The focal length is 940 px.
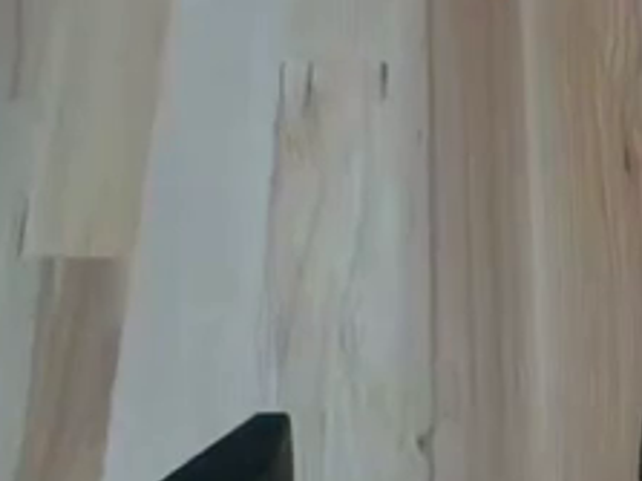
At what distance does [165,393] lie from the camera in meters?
0.291

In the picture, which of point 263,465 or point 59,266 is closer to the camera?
point 263,465

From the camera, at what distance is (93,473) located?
0.924 ft

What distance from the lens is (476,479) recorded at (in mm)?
271

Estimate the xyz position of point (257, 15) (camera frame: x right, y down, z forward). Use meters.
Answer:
(-0.023, -0.083, 0.355)

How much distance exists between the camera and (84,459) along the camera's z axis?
284mm

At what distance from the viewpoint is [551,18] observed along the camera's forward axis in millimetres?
344

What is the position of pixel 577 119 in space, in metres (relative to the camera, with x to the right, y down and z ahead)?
(0.090, -0.042, 0.324)

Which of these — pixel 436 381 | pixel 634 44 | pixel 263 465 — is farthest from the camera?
pixel 634 44

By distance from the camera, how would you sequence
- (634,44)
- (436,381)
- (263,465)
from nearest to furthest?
(263,465)
(436,381)
(634,44)

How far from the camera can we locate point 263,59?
0.346 metres

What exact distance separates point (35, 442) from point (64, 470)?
0.013 m

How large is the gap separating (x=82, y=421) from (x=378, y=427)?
91 mm

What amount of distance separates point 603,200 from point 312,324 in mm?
106

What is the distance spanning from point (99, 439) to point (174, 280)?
0.183 ft

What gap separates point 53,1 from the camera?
366mm

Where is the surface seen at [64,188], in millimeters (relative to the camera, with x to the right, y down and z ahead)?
(-87, -17, 328)

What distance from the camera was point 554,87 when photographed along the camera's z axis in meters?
0.330

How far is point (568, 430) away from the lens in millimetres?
275

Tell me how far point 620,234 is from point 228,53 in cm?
15.4

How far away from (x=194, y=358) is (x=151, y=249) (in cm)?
4.2

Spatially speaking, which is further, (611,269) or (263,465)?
(611,269)
